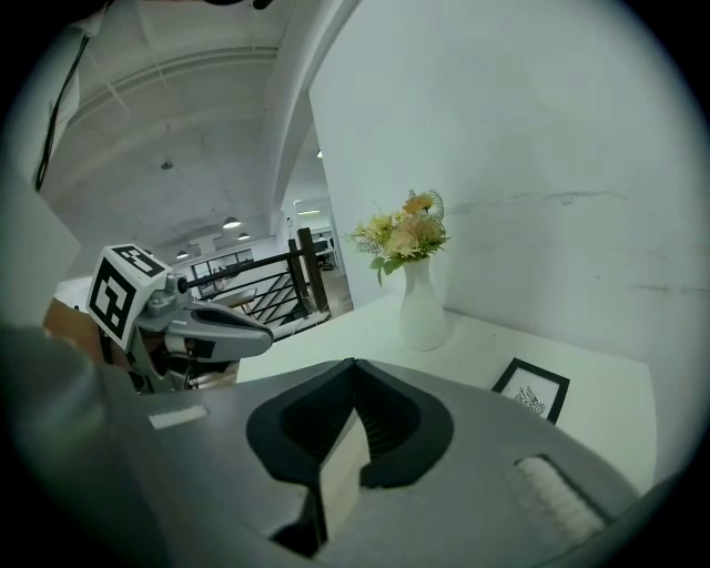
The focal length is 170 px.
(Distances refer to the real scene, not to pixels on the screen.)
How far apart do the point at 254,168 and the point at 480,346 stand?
482.6cm

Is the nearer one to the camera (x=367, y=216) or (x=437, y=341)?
(x=437, y=341)

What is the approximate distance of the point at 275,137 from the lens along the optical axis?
5.238 feet

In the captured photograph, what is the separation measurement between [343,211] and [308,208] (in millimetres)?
4011

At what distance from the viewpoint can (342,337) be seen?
18.30 inches

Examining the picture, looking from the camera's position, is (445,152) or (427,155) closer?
(445,152)

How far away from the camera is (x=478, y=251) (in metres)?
0.348

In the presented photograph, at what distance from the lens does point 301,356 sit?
0.410 m

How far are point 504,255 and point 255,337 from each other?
46.6cm

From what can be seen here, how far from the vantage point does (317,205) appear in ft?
14.491

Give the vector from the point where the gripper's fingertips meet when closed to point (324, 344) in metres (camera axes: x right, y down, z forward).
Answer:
(-0.079, 0.132, 0.342)

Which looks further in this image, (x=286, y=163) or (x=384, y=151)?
(x=286, y=163)

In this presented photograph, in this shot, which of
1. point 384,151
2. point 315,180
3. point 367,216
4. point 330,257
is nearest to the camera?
point 384,151

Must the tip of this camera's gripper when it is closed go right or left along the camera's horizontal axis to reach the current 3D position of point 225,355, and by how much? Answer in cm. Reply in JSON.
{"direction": "left", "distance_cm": 11.6}

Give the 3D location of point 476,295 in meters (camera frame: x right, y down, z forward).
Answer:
(0.314, 0.044, 0.379)

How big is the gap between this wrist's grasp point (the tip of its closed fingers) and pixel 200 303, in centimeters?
18.8

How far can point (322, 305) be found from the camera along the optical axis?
226.2cm

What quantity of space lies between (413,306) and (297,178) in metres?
4.412

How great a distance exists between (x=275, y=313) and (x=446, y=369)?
2372 millimetres

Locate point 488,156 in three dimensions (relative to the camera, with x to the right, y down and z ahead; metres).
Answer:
(0.286, -0.261, 0.254)

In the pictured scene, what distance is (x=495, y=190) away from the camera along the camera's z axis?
272mm

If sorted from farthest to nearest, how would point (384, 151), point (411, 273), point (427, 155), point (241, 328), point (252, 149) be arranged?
point (252, 149), point (384, 151), point (427, 155), point (411, 273), point (241, 328)

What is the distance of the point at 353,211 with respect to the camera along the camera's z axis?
2.572 feet

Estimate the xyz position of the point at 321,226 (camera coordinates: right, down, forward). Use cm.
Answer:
(-97.6, -149.0, 464.5)

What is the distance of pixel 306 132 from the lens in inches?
50.56

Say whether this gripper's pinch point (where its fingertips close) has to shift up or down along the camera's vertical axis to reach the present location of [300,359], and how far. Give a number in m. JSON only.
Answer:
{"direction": "down", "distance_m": 0.156}

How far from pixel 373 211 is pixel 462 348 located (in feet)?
1.874
